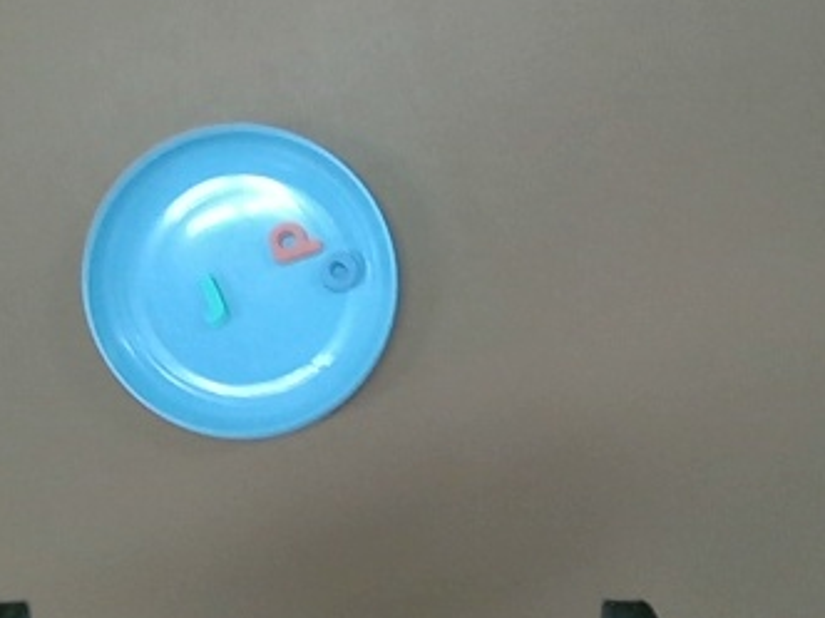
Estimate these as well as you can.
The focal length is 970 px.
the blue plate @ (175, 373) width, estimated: 20 cm
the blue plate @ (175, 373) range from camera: 62 cm
